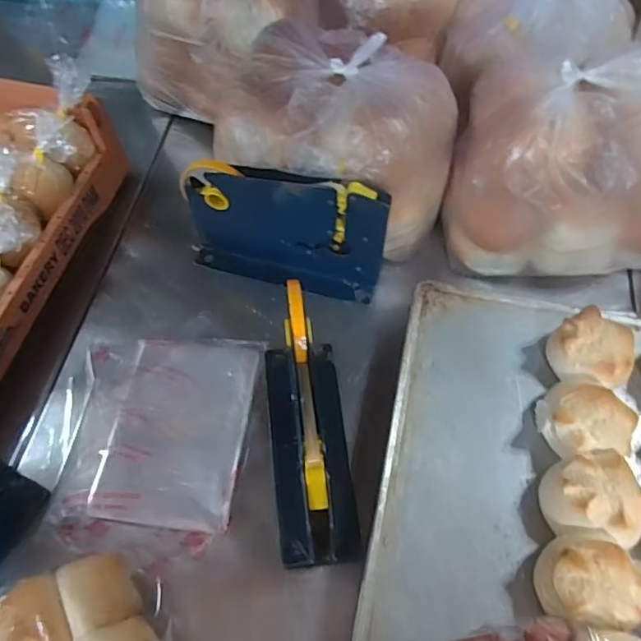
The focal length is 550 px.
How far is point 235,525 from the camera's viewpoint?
507 millimetres

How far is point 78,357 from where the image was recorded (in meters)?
0.587

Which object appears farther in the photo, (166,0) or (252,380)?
(166,0)

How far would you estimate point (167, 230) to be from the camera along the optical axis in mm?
789

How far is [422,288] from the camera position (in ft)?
1.956

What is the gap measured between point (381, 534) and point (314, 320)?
241mm

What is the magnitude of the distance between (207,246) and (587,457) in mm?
454

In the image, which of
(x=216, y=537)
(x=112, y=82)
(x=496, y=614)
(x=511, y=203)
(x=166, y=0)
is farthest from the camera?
(x=112, y=82)

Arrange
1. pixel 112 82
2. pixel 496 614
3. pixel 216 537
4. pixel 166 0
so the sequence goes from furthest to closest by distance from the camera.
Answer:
1. pixel 112 82
2. pixel 166 0
3. pixel 216 537
4. pixel 496 614

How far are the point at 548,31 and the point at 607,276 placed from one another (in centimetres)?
28.1

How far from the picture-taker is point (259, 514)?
1.684 feet

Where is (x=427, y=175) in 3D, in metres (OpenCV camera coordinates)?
(0.115, -0.155, 0.592)

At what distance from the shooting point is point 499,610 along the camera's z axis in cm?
44.3

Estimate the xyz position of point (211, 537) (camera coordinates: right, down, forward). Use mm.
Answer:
(-98, 195, 498)

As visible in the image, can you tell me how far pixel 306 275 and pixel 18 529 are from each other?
385 millimetres

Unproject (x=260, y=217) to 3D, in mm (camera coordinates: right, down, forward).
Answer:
(-65, -110, 593)

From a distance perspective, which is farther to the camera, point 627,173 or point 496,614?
point 627,173

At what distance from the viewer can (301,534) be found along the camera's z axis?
505mm

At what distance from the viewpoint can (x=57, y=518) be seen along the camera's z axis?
0.472 meters

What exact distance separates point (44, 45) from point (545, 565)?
0.941 metres

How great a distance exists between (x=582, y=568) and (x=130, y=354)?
1.515ft

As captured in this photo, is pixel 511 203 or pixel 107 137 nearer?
pixel 511 203

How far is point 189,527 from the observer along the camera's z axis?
0.503m
